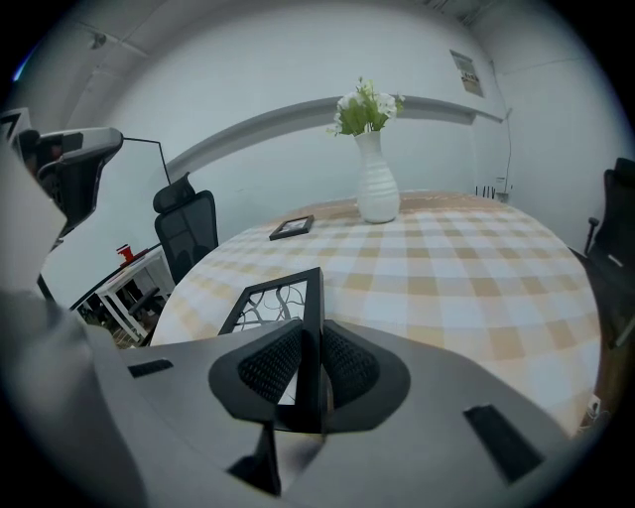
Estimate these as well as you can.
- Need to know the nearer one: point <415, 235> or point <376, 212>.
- Point <415, 235>.
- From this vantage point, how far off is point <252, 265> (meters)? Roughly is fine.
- 0.30 meters.
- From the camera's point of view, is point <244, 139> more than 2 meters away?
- No.
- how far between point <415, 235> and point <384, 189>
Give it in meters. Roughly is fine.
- 0.12 meters.
